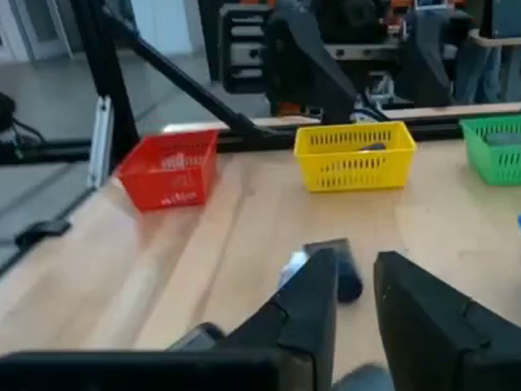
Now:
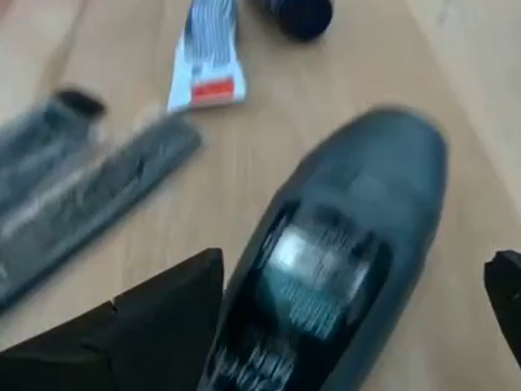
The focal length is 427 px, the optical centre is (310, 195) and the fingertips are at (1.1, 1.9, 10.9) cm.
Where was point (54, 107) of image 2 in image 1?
[200, 334]
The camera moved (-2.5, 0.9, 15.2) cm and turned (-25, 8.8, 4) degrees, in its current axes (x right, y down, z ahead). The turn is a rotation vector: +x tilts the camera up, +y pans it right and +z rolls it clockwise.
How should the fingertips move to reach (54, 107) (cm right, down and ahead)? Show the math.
Same point in image 1: (200, 334)
Lens distortion: small
With the camera's turn undone = (200, 334) rotated by (25, -8.8, -4) degrees = (137, 154)
Parallax in x = 137 − 54 = 83 px
Pixels from centre = 137 − 310 = -173 px
Depth = (focal length × move right − pixels from centre × move ahead) / parallax = (427 × (-2.5) − (-173) × 15.2) / 83 = (-1067.5 − (-2629.6)) / 83 = 1562.1 / 83 = 18.8 cm
Right of the camera = (x − centre x) × depth / focal length = (54 − 310) × 18.8 / 427 = -11.3 cm
Down from the camera = (y − centre y) × depth / focal length = (107 − 195) × 18.8 / 427 = -3.9 cm
Offset = (right, down, depth) − fingertips = (-11.3, -3.9, 18.8) − (1.1, 1.9, 10.9) = (-12.4, -5.8, 7.9) cm
Would closing now pinch that exact spot? no
